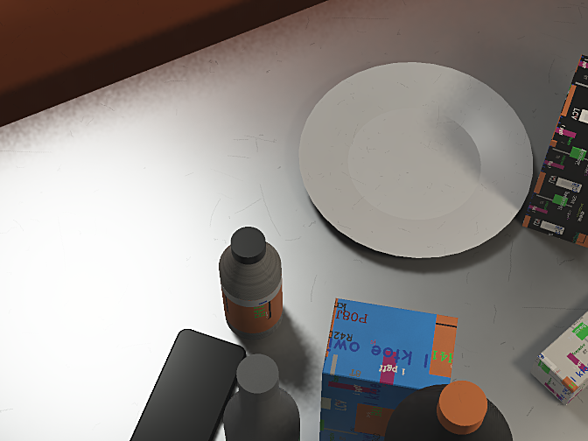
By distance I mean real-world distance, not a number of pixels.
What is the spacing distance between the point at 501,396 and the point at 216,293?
0.935ft

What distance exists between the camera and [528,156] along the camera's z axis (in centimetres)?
115.1

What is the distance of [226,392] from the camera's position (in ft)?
3.396

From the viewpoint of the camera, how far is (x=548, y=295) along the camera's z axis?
1.092 metres

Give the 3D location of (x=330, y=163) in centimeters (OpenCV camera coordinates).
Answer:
(3.7, -5.8, 115.6)

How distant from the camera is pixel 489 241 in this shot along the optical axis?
1.122 m

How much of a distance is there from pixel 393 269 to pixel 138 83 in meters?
0.347

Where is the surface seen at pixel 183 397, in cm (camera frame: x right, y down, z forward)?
(-10.1, 16.1, 103.3)

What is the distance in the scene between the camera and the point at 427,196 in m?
1.143

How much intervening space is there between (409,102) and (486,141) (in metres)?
0.092

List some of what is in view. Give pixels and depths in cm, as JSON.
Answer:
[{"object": "plate", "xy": [416, 159], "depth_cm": 116.5}]

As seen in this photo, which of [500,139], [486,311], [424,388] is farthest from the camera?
[500,139]

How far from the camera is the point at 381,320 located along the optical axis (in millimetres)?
898

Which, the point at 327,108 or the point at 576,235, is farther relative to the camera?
the point at 327,108

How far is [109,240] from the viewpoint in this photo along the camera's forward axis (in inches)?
44.27

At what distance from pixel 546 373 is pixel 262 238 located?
28.9 centimetres

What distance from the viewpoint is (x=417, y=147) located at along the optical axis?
117.3 centimetres

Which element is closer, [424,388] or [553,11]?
[424,388]
